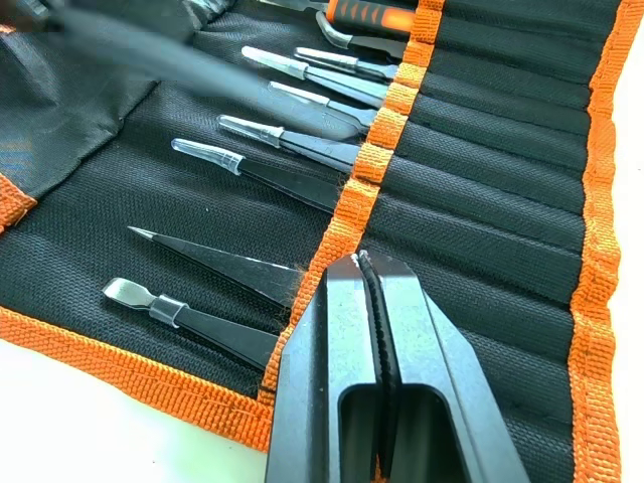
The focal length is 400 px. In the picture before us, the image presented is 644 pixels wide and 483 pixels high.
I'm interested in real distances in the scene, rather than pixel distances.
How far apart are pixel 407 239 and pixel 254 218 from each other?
0.149 ft

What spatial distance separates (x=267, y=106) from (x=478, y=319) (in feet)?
0.315

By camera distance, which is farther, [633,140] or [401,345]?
[633,140]

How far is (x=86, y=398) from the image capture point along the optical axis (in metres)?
0.098

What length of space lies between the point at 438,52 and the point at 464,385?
129 millimetres

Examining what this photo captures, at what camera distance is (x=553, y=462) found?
3.44 inches

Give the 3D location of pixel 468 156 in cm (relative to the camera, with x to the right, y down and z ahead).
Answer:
(4.9, -2.7, 12.9)

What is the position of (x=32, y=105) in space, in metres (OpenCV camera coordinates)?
(-0.096, -0.045, 0.130)

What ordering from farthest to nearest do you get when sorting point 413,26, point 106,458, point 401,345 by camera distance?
point 413,26 > point 106,458 > point 401,345

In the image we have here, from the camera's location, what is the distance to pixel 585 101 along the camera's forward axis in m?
0.138

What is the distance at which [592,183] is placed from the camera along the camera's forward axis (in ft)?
0.407

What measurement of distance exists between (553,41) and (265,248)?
0.129 m

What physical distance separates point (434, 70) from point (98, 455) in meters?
0.156

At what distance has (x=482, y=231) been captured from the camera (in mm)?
115

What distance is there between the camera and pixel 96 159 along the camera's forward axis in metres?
0.127

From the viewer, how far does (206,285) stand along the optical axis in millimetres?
110

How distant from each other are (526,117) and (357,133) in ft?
0.198

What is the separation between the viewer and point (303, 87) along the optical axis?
0.141m

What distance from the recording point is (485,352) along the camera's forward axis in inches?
3.92

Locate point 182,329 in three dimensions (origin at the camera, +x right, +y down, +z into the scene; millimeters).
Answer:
(-36, 24, 104)

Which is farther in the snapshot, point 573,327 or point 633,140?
point 633,140

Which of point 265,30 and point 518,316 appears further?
point 265,30

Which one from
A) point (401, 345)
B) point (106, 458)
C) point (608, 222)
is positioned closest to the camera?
point (401, 345)
